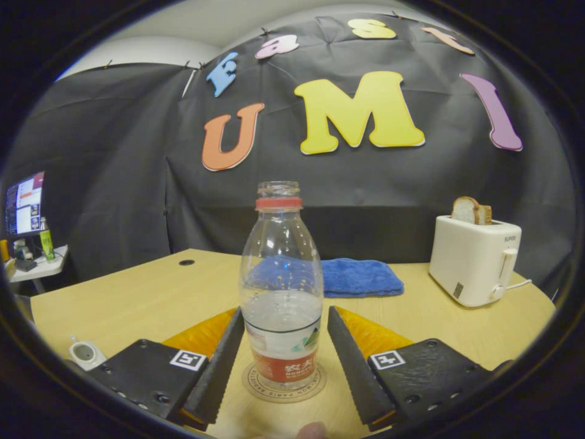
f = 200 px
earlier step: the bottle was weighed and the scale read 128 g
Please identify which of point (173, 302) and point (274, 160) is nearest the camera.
point (173, 302)
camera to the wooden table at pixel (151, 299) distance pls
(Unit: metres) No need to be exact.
0.32
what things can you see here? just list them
a clear bottle, a round coaster, a blue towel, a white toaster with bread, a wooden table, gripper jaws, colorful letters on a black backdrop, and a screen off to the left.
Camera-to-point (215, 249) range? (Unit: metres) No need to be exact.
0.78
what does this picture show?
it shows a fisheye view of a gripper with its jaws on either side of a clear plastic bottle on a wooden table, with a toaster and a towel behind it.
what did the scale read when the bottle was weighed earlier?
it read 128 g.
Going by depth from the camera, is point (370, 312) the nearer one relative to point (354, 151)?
Yes.
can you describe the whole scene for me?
a two-jawed gripper is positioned around a clear plastic bottle with a red and white label on a light wooden table. behind it there's a folded blue towel and a white toaster with bread sticking out of the top. a black backdrop with big colorful letters hangs at the back, and a screen is partly visible off to the left.
